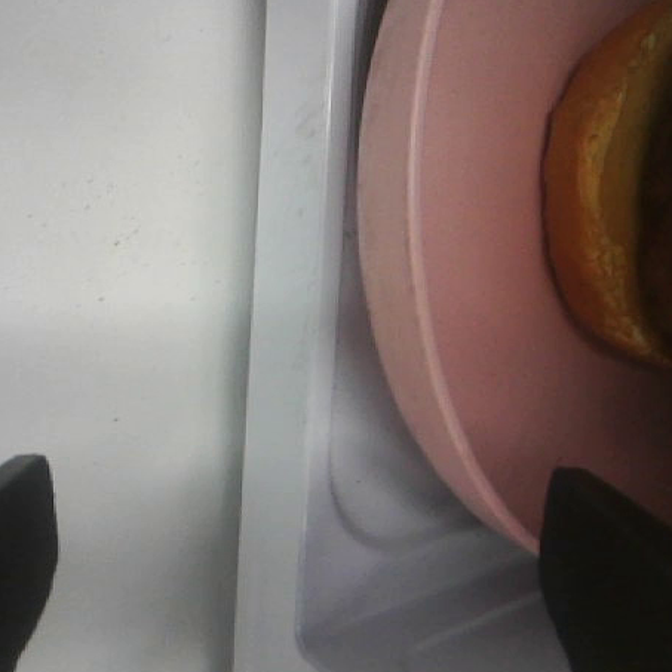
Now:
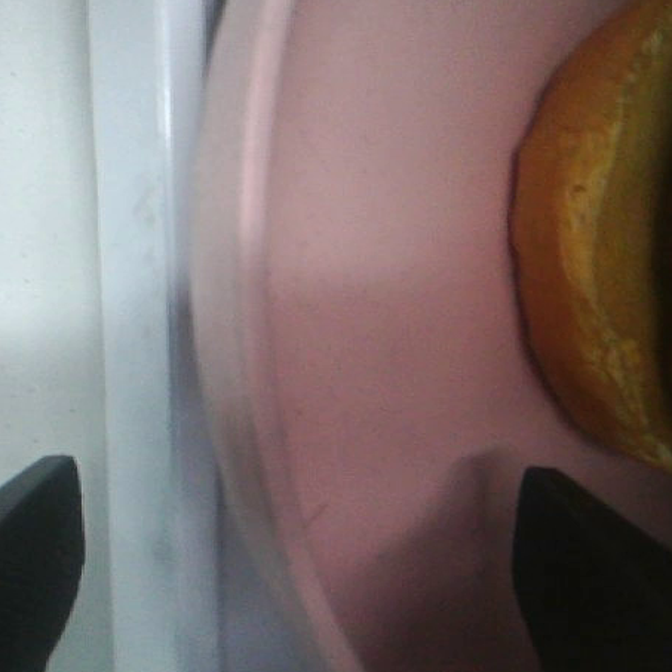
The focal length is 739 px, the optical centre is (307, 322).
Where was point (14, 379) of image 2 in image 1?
[186, 245]
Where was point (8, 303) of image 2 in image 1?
[187, 191]
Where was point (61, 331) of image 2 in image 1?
[218, 216]
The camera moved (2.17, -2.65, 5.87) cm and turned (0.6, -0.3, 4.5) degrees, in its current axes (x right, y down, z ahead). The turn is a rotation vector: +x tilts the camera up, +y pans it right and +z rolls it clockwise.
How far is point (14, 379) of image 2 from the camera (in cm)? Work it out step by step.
In image 1: (186, 245)
Lens distortion: small
Corrected for the turn = (186, 245) rotated by (-0.6, 0.3, -4.5) degrees = (185, 262)
Shift in x = 185 - 14 = 171 px
Pixels from centre = 185 - 307 = -122 px
Depth = (focal length · move right - pixels from centre · move ahead) / shift = (739 · 2.17 - (-122) · 5.87) / 171 = (1603.63 - (-716.14)) / 171 = 2319.77 / 171 = 13.6 cm
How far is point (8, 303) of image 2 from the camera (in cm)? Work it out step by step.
In image 1: (187, 191)
Lens distortion: small
Corrected for the turn = (187, 191) rotated by (-0.6, 0.3, -4.5) degrees = (182, 209)
Shift in x = 182 - 8 = 174 px
Pixels from centre = 182 - 307 = -125 px
Depth = (focal length · move right - pixels from centre · move ahead) / shift = (739 · 2.17 - (-125) · 5.87) / 174 = (1603.63 - (-733.75)) / 174 = 2337.38 / 174 = 13.4 cm
